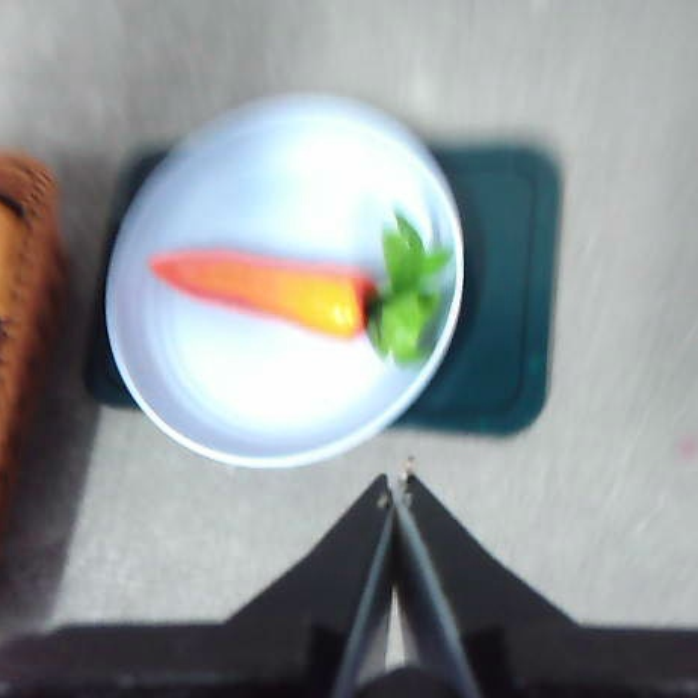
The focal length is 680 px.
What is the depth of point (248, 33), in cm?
43.5
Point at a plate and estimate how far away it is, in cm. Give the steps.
Position in the image: (298, 177)
Edges: (108, 281), (461, 281)
Size in pixels = 461 - 108 = 353 px
Physical size ~ 19.6 cm
Distance from the camera = focal length * physical size / size in pixels = 680 * 19.6 / 353 = 37.8 cm
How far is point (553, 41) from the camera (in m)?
0.39
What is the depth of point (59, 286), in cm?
40.9
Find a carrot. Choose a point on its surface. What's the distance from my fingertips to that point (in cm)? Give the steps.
Where the fingertips would meet: at (401, 524), depth ~ 12.3 cm
Carrot: at (325, 298), depth ~ 33.4 cm
Ahead = object depth - fingertip depth = 33.4 - 12.3 = 21.1 cm
Right of the fingertips ~ -3.5 cm
Down from the fingertips ~ -6.0 cm
Distance = sqrt(ahead**2 + right**2 + down**2) = sqrt(21.1**2 + (-3.5)**2 + (-6.0)**2) = 22.2 cm
